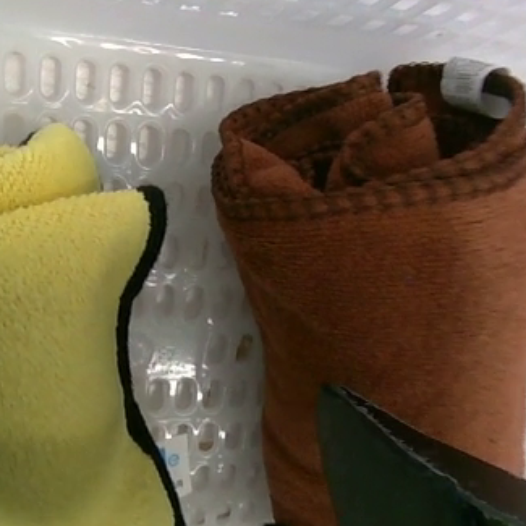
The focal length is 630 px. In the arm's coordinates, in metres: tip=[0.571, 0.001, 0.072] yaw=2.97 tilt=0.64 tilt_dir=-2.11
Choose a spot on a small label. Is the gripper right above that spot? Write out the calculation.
Small label: pixel (494, 106)
Where the gripper would land: (134, 392)
Offset right in the picture ≈ 0.087 m
Offset up in the picture ≈ 0.066 m
Picture right, in the arm's axes = (cos(yaw), sin(yaw)) = (cos(2.97), sin(2.97)) = (-0.985, 0.171)
Picture up, in the arm's axes = (-sin(yaw), cos(yaw)) = (-0.171, -0.985)
Move = offset right × picture right + offset up × picture up = 0.087 × (-0.985, 0.171) + 0.066 × (-0.171, -0.985) = (-0.097, -0.050) m
Goal = tip + move = (0.571, 0.001) + (-0.097, -0.050) = (0.474, -0.049) m
Length of the move = √((-0.097)² + (-0.050)²) = 0.109 m
Lined up (within 0.02 m)? 0.109 ≥ 0.02, so no
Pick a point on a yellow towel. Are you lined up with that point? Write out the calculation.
Yellow towel: pixel (31, 263)
Where the gripper would land: (134, 392)
Offset right in the picture ≈ -0.023 m
Offset up in the picture ≈ 0.034 m
Picture right, in the arm's axes = (cos(yaw), sin(yaw)) = (cos(2.97), sin(2.97)) = (-0.985, 0.171)
Picture up, in the arm's axes = (-sin(yaw), cos(yaw)) = (-0.171, -0.985)
Move = offset right × picture right + offset up × picture up = -0.023 × (-0.985, 0.171) + 0.034 × (-0.171, -0.985) = (0.017, -0.037) m
Goal = tip + move = (0.571, 0.001) + (0.017, -0.037) = (0.588, -0.036) m
Length of the move = √(0.017² + (-0.037)²) = 0.041 m
Lined up (within 0.02 m)? 0.041 ≥ 0.02, so no
